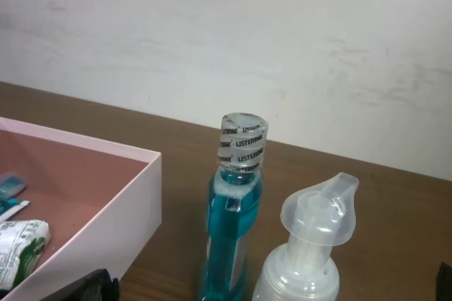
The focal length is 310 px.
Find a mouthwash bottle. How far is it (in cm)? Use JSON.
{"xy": [237, 183], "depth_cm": 21.2}
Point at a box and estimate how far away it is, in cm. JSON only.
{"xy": [90, 176], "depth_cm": 34.9}
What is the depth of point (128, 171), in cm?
33.6
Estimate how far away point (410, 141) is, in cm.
59.5
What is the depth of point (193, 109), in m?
0.640
